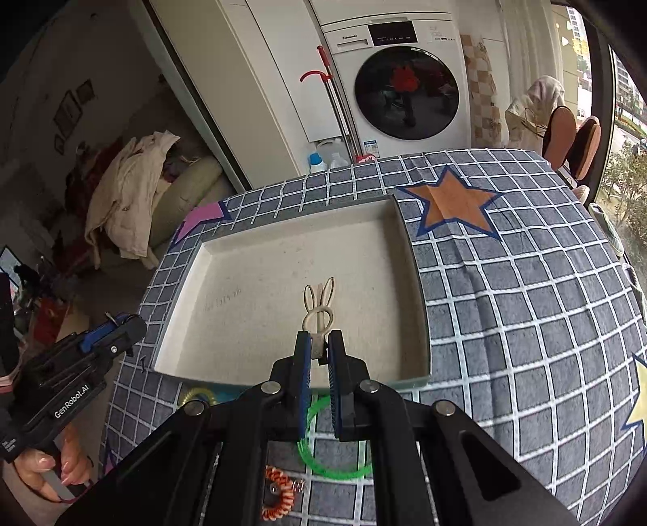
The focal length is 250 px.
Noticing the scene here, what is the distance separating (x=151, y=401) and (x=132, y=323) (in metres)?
0.17

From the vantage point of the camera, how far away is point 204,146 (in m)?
1.06

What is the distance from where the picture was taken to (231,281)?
0.32 metres

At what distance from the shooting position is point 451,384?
16.9 cm

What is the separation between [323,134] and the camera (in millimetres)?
1172

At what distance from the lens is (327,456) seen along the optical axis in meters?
0.17

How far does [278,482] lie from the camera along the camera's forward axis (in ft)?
0.49

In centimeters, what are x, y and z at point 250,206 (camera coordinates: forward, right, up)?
(43.5, -12.2, 12.8)

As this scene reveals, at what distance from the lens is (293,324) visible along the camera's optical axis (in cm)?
25.2

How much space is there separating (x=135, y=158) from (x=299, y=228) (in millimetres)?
1147

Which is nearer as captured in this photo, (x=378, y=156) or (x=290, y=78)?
(x=290, y=78)

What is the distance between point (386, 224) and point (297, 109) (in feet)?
3.67

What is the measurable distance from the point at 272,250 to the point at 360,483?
0.951 ft

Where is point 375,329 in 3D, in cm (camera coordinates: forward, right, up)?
(22.1, 5.4, -4.9)

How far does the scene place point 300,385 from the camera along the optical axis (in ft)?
0.24

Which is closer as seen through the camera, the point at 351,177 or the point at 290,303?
the point at 290,303

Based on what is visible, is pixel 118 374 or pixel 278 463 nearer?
pixel 278 463

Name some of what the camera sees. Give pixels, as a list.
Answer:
- cream rabbit-ear hair clip (319, 307)
- shallow white tray (404, 245)
- green bangle (335, 445)
- orange spiral hair tie (277, 493)
